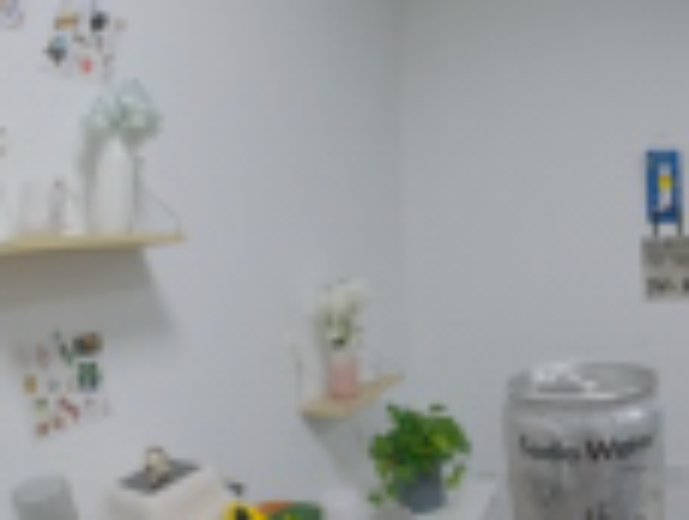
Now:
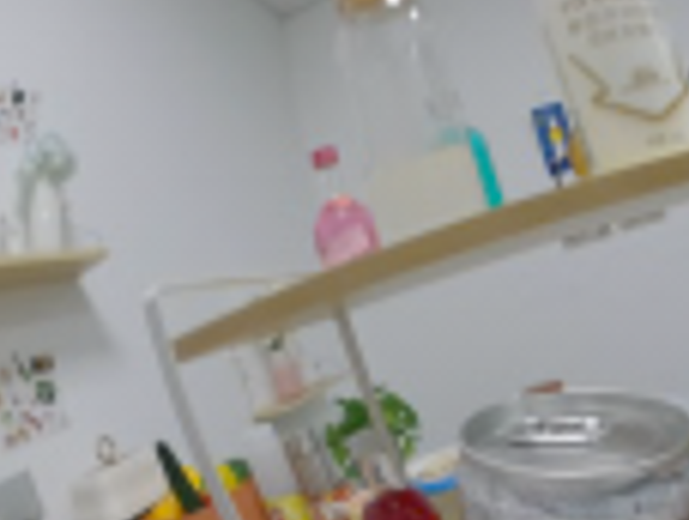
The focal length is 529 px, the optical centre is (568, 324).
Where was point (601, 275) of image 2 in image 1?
[674, 334]
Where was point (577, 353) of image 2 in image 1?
hidden
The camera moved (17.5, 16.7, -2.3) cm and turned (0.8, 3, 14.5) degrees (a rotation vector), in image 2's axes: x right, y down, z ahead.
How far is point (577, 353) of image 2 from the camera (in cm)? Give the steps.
Match in image 1: hidden, so can't triangulate
Estimated depth ~ 205.8 cm
